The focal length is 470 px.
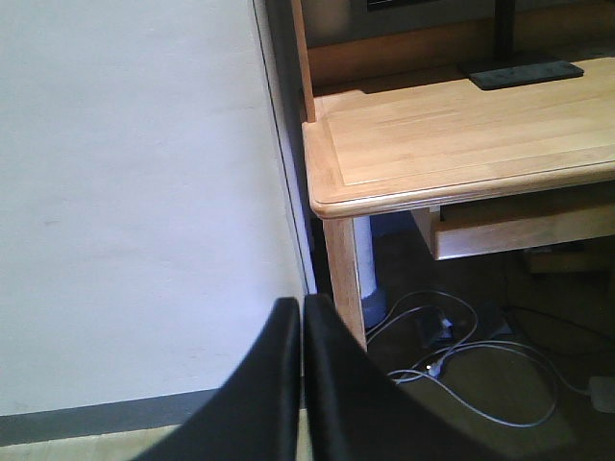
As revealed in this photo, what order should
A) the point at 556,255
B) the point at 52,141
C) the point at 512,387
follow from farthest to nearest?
the point at 556,255 > the point at 512,387 > the point at 52,141

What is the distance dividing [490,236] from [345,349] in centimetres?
56.1

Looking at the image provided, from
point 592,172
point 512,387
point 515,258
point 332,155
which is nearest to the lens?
point 592,172

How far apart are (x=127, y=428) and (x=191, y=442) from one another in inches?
51.87

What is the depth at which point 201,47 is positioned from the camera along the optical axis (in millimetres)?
743

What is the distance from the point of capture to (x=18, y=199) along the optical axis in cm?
86.9

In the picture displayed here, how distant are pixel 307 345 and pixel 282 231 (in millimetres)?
823

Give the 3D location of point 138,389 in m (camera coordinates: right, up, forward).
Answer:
(-0.368, -0.418, 1.121)

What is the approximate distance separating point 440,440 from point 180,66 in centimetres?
76.9

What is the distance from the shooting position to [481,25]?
94.7 cm

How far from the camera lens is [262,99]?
79.0cm

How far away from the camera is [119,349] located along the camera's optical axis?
105.7cm

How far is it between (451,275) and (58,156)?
120.5 cm

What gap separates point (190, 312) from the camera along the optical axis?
101.2 cm

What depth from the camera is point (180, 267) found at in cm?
95.3

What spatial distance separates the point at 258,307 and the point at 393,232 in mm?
923

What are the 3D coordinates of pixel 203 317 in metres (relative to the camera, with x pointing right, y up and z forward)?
(-0.199, -0.228, 1.019)

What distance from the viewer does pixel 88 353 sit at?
106.2cm

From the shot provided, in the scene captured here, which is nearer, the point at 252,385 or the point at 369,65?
the point at 252,385

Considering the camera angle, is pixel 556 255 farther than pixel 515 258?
No

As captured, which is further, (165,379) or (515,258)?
(515,258)

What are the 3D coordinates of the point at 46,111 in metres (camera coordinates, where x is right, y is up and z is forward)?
(-0.409, 0.162, 0.787)

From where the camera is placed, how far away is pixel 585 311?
4.329ft
